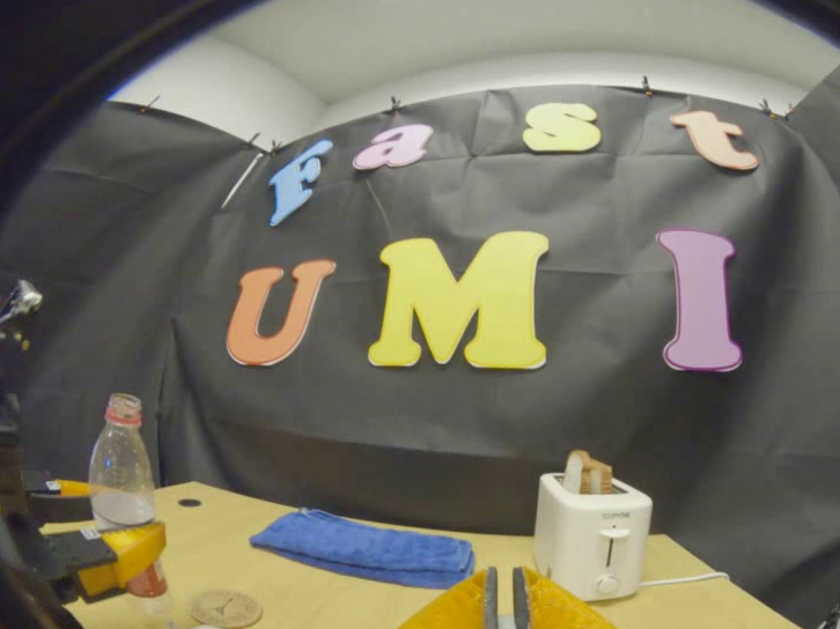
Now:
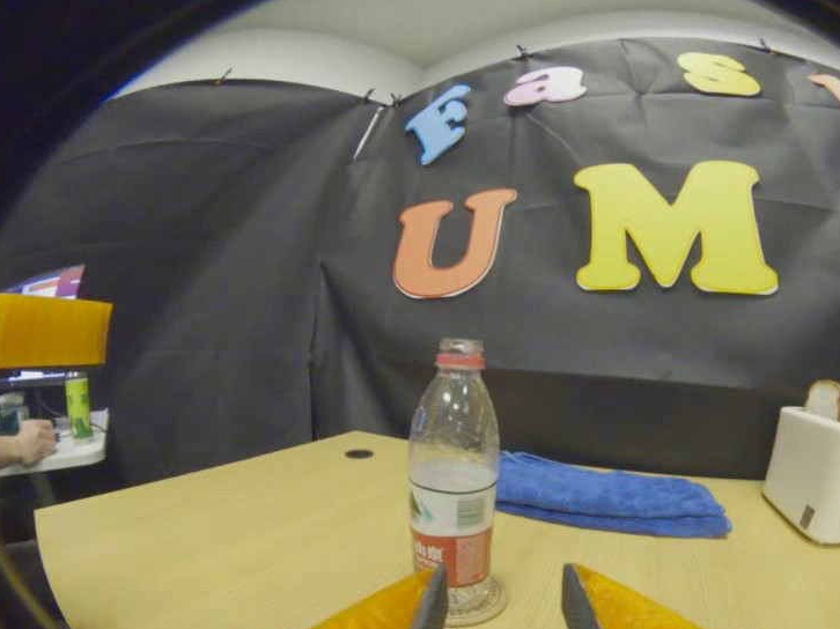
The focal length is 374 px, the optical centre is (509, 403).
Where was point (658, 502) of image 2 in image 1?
[407, 558]
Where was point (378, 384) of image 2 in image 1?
[212, 441]
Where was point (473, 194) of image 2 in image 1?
[301, 263]
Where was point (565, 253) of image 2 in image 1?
[363, 328]
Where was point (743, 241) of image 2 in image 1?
[518, 316]
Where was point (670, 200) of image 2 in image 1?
[457, 276]
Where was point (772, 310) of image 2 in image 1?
[538, 383]
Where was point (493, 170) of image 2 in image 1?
[323, 238]
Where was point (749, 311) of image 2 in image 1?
[516, 385]
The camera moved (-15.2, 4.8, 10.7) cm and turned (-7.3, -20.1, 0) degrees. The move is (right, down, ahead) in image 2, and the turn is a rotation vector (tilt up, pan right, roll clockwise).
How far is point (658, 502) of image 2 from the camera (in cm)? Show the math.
Match in image 1: (407, 558)
Lens distortion: too large to triangulate
Estimated depth ≈ 42.3 cm
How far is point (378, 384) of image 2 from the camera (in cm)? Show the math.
Match in image 1: (212, 441)
Lens distortion: too large to triangulate
Estimated depth ≈ 82.1 cm
